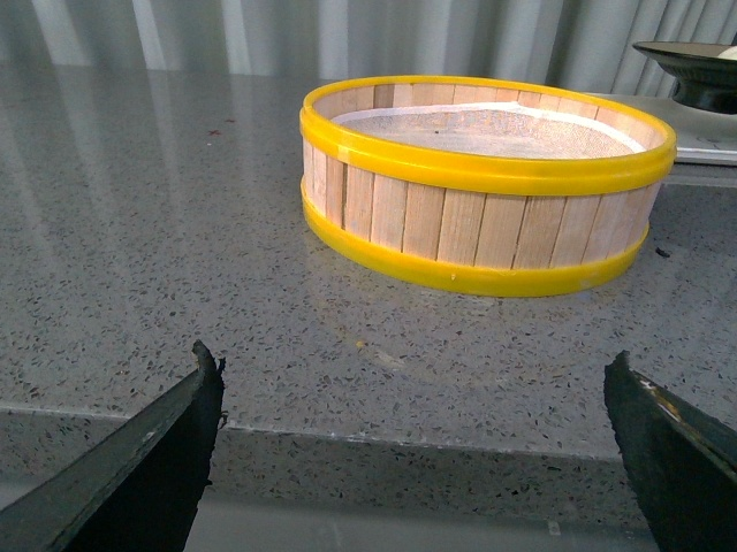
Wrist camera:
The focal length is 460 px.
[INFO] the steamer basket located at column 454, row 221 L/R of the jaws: right
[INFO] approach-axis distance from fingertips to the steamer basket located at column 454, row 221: 117 mm
